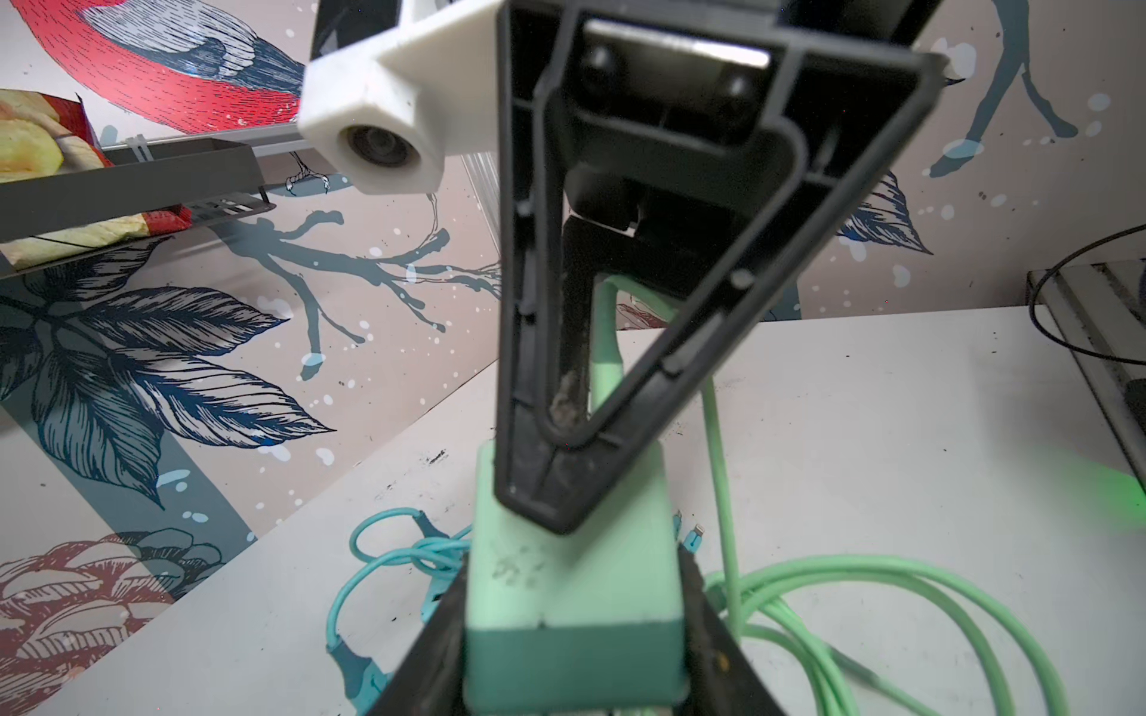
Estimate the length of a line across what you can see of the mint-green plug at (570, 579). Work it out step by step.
Real size ≈ 3.9 cm
Edges: (469, 579), (680, 579)
Size in the image = 680 − 469 = 211 px
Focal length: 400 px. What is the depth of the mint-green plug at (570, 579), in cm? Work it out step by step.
Distance = focal length × real size ÷ size in the image = 400 × 3.9 ÷ 211 = 7.4 cm
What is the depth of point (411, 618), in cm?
30.8
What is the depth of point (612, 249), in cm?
12.4
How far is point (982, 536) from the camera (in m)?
0.224
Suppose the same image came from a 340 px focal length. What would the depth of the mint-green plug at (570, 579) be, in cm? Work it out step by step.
Distance = focal length × real size ÷ size in the image = 340 × 3.9 ÷ 211 = 6.3 cm
